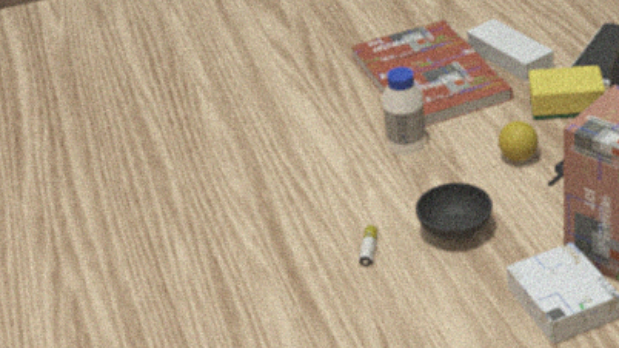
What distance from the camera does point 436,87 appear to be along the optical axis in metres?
1.40

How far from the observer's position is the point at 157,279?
1.20m

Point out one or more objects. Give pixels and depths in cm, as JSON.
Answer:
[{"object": "bottle", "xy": [404, 113], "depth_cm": 128.4}, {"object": "book", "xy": [436, 70], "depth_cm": 142.8}, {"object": "bowl", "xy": [455, 211], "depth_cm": 121.4}]

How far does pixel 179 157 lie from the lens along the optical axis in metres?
1.37

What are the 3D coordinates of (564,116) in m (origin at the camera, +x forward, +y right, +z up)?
(1.332, 0.301, 0.068)

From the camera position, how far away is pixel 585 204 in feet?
3.53

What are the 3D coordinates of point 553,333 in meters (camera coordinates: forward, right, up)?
(1.037, 0.223, -0.146)

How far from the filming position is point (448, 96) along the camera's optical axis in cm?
137.5

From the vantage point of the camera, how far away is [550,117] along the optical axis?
1.33 meters

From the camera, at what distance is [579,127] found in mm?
1042

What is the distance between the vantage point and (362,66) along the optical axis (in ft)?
4.86
